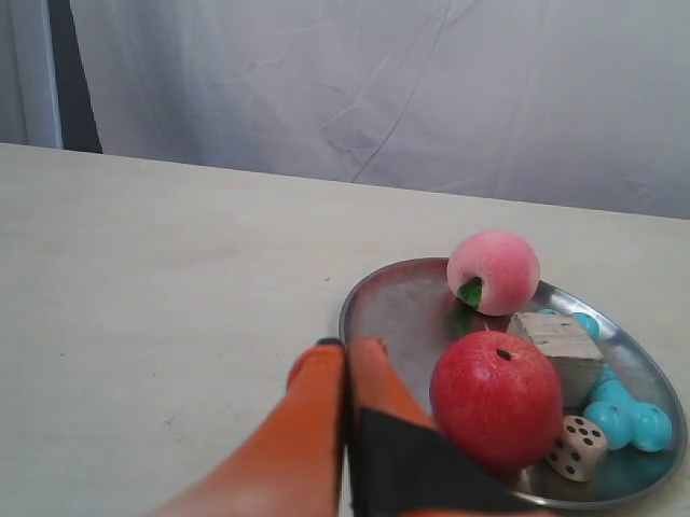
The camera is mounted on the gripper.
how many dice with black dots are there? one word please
one
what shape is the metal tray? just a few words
round with a raised rim
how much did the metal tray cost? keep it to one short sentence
i can't tell the tray's price from a photo.
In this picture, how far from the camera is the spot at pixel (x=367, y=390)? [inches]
approximately 3.6 inches
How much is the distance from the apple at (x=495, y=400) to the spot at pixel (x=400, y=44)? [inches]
approximately 23.3 inches
